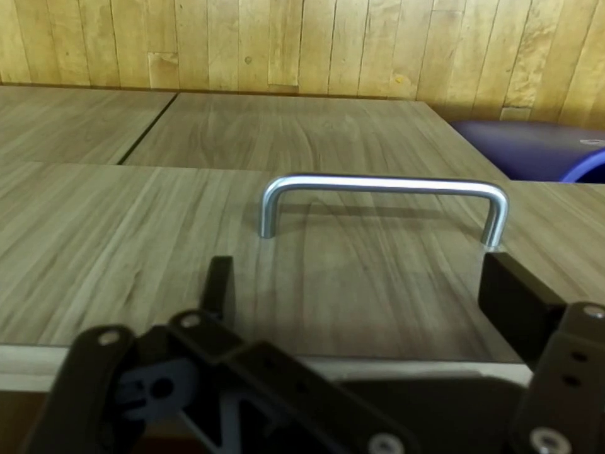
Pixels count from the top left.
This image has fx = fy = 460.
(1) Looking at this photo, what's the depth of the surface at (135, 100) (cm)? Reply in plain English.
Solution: Relative to the camera, the surface at (135, 100) sits at a depth of 73.3 cm.
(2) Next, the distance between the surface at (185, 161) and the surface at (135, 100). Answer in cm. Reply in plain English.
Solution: Measured in 3D, the distance from the surface at (185, 161) to the surface at (135, 100) is 28.3 cm.
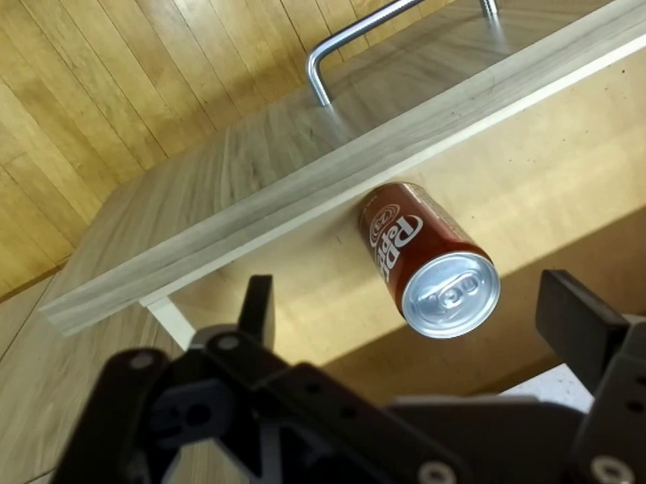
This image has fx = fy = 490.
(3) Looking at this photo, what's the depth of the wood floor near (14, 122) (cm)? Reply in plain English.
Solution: Relative to the camera, the wood floor near (14, 122) sits at a depth of 93.2 cm.
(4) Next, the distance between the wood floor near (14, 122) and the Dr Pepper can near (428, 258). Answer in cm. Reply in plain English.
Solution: Measured in 3D, the distance from the wood floor near (14, 122) to the Dr Pepper can near (428, 258) is 96.1 cm.
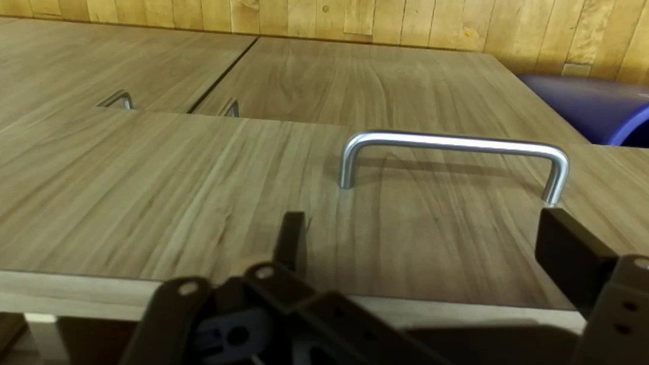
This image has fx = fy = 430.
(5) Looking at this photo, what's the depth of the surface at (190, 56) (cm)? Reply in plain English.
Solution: Relative to the camera, the surface at (190, 56) sits at a depth of 64.8 cm.
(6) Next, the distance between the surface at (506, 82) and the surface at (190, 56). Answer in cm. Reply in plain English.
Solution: Measured in 3D, the distance from the surface at (506, 82) to the surface at (190, 56) is 47.4 cm.
